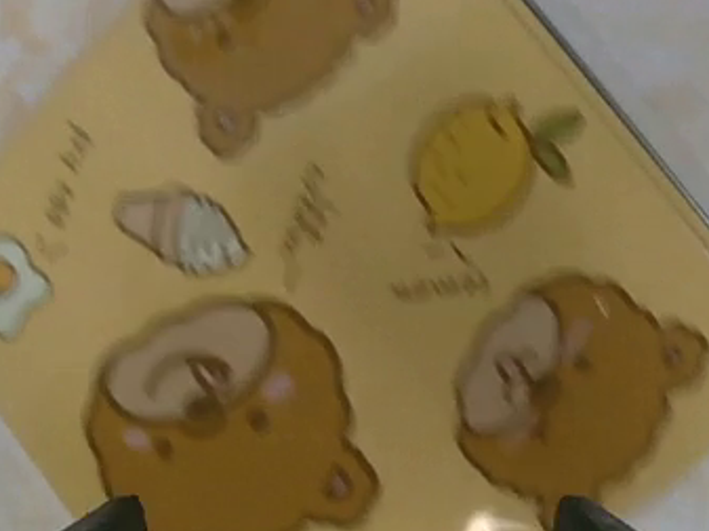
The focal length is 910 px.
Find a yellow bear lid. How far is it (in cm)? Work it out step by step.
Position in the image: (367, 300)
Opposite edges: (58, 493), (590, 76)
Span in the image = sqrt((590 - 58)^2 + (493 - 76)^2) = 676 px
Real span ≈ 18.1 cm
Distance = focal length * real span / span in the image = 910 * 18.1 / 676 = 24.4 cm
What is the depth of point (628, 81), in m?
0.217
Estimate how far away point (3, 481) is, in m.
0.282
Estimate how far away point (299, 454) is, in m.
0.241
